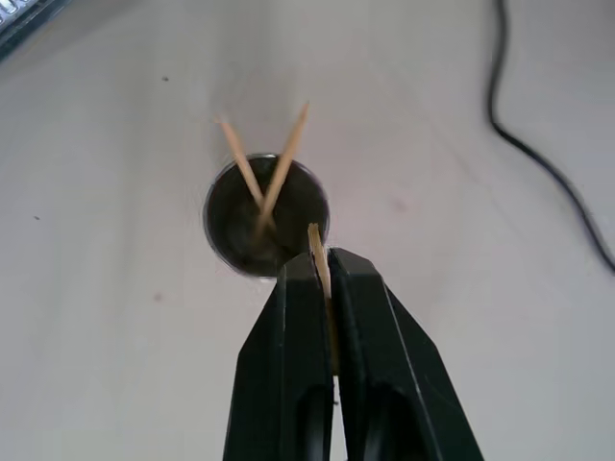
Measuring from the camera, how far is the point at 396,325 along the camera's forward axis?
0.222 ft

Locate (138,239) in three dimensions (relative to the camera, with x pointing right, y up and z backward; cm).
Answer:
(-11.3, -0.7, -26.3)

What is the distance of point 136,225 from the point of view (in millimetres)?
263

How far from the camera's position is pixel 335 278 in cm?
8.0

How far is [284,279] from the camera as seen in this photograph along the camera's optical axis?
7.7 cm

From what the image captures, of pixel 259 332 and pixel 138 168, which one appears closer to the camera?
pixel 259 332

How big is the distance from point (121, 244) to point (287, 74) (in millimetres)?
179

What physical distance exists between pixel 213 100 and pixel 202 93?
0.010 meters

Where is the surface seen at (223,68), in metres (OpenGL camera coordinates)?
(-0.060, 0.123, -0.290)

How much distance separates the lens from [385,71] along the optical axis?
312 millimetres

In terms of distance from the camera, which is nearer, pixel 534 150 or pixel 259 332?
pixel 259 332

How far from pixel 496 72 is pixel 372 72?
109 mm

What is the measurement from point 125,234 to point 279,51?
0.183 meters

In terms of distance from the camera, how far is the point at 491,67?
32.2 cm

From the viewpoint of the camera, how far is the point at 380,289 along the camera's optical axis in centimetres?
7.3

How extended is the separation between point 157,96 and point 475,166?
25.4 centimetres

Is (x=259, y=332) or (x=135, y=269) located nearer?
(x=259, y=332)

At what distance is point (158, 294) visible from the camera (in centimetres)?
26.0

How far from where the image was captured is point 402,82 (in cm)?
31.3

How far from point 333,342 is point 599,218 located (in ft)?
1.119

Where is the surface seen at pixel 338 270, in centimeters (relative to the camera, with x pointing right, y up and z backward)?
(0.8, -0.9, -8.0)
